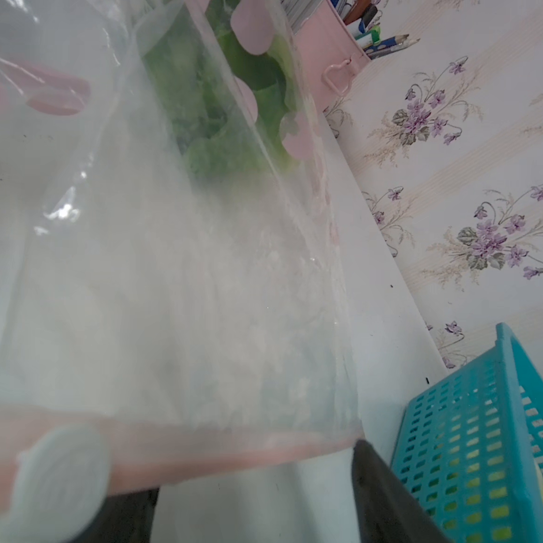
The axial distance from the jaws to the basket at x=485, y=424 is 0.078 m.
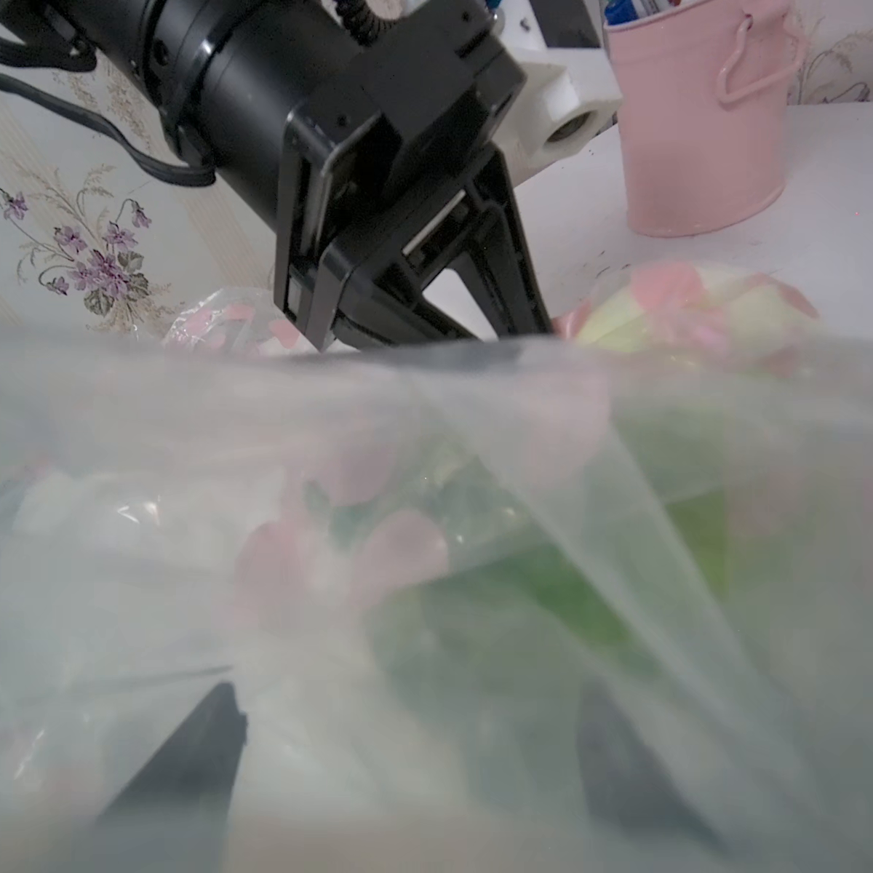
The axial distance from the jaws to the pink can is 0.255 m.
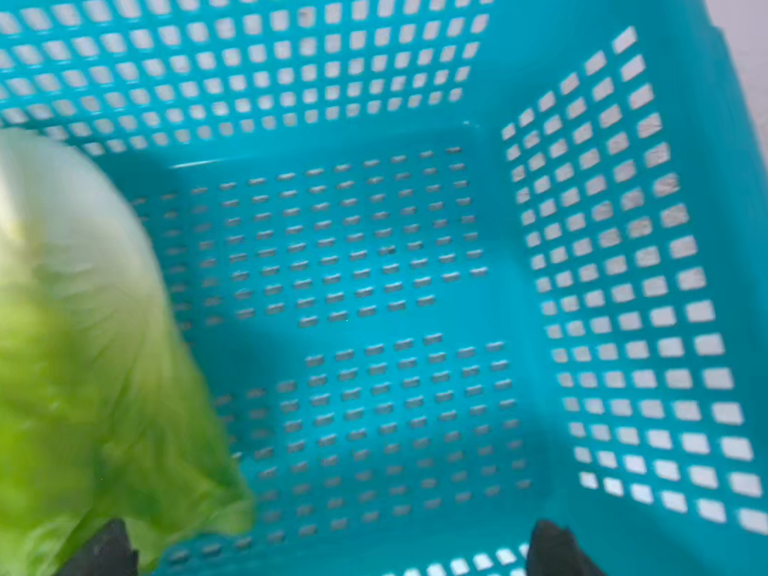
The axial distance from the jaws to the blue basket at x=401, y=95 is 0.183 m.
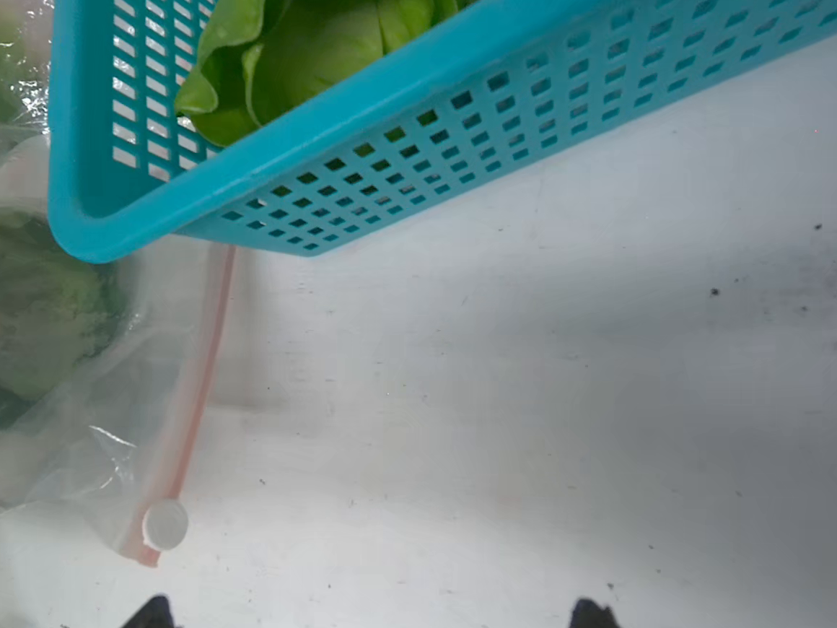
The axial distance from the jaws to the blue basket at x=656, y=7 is 0.089 m.
